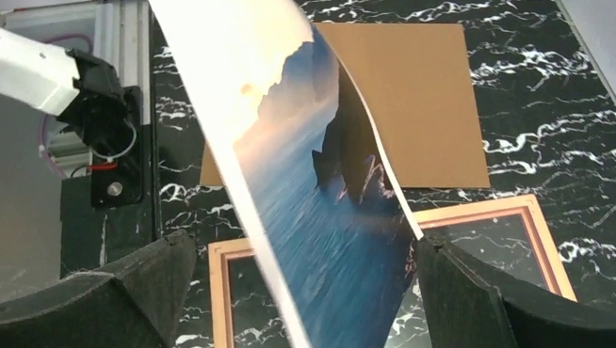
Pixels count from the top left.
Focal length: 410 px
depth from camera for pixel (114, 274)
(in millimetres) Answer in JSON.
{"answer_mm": 98}
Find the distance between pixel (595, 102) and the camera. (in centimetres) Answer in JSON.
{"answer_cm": 61.9}
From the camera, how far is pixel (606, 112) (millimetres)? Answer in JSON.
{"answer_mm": 611}
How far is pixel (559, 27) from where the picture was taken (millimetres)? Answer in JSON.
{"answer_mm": 688}
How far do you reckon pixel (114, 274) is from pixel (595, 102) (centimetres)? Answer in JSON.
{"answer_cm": 73.1}
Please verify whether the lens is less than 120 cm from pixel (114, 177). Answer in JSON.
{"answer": true}
